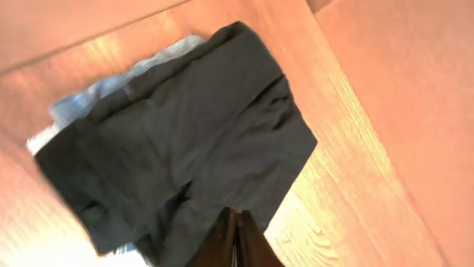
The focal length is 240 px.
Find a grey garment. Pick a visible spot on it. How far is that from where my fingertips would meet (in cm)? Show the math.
Where the fingertips would meet: at (235, 219), depth ≈ 9.5 cm
Grey garment: at (71, 108), depth ≈ 27.5 cm
Ahead = object depth − fingertip depth = 27.5 − 9.5 = 18.0 cm
Right of the fingertips ≈ -19.1 cm
Down from the fingertips ≈ -6.3 cm
Total distance = √(ahead² + right² + down²) = √(18.0² + (-19.1)² + (-6.3)²) = 27.0 cm
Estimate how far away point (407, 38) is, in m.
0.40
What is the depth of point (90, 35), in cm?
32.3
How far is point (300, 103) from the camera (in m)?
0.47
